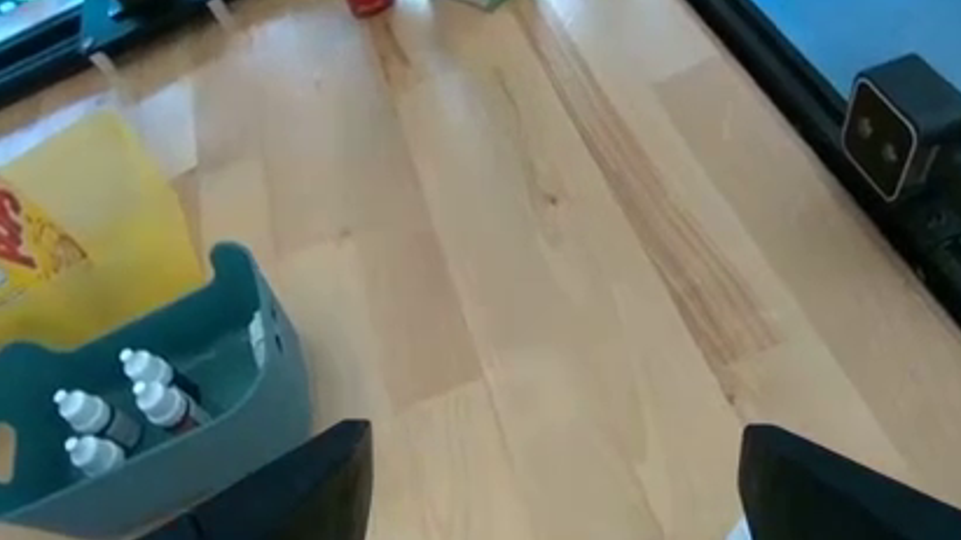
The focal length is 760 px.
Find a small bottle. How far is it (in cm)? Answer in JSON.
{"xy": [94, 419], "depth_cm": 36.6}
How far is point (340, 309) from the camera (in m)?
0.404
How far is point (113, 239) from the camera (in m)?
0.437
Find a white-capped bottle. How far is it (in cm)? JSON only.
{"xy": [167, 407], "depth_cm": 35.3}
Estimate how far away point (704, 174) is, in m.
0.383
